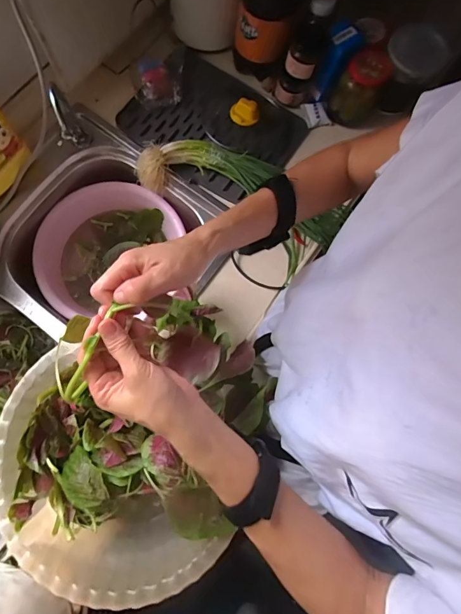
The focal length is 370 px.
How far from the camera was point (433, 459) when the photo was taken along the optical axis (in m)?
0.228

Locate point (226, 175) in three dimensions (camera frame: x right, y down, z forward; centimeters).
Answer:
(-1.0, -24.0, 65.5)

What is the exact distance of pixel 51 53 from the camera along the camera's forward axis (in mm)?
547

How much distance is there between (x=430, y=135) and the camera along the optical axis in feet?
0.916

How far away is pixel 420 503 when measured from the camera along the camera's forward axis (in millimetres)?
243

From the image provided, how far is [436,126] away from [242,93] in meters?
0.511

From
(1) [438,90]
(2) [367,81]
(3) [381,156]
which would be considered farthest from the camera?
(2) [367,81]

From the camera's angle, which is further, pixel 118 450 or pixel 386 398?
pixel 118 450

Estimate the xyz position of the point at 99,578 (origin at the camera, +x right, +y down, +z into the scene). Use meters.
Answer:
(-0.163, 0.328, 0.463)

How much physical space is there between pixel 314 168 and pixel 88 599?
560 mm

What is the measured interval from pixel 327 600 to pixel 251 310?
394 millimetres

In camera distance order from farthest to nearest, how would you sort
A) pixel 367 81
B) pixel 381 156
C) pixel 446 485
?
1. pixel 367 81
2. pixel 381 156
3. pixel 446 485

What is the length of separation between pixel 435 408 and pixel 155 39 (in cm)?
74.4

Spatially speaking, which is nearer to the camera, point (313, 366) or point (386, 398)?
point (386, 398)

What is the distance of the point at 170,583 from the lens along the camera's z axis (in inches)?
17.95

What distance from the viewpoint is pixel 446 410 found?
223mm

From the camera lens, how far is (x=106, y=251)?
29.32 inches

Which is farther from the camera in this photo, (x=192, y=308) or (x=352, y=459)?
(x=192, y=308)

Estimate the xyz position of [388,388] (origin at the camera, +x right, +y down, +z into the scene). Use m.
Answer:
(0.102, 0.052, 0.259)

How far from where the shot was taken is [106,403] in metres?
0.326

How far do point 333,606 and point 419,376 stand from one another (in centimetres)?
21.8

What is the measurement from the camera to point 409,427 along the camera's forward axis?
0.242 meters

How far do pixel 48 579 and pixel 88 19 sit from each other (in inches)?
31.65
